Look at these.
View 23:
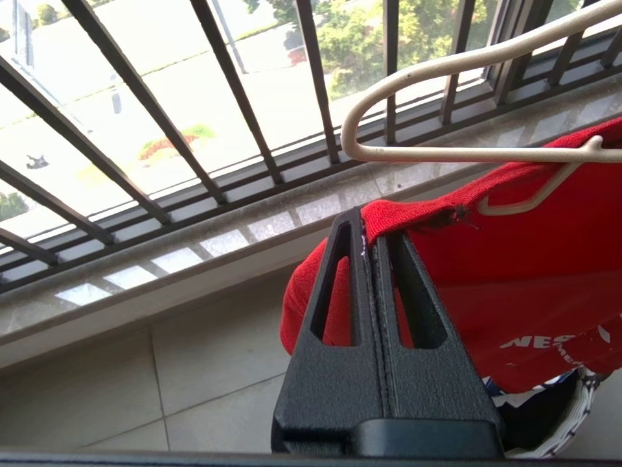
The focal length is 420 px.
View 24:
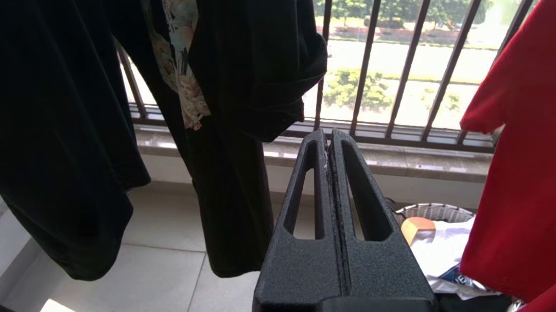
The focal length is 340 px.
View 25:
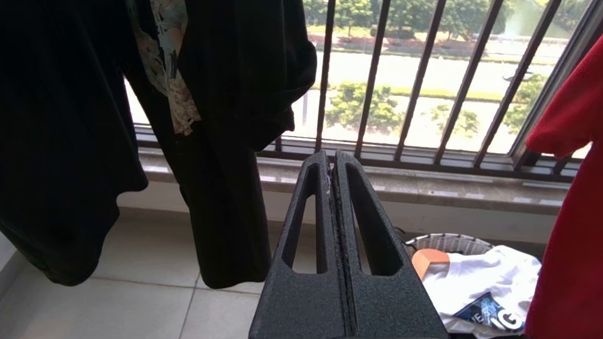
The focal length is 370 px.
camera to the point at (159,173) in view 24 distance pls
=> around 54.7 inches
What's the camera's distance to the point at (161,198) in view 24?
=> around 58.2 inches
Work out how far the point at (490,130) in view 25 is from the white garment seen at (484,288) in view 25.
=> around 20.1 inches
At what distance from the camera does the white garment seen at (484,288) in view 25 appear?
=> around 33.9 inches
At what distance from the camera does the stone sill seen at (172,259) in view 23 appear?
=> around 38.5 inches
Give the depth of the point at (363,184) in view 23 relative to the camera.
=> around 38.4 inches
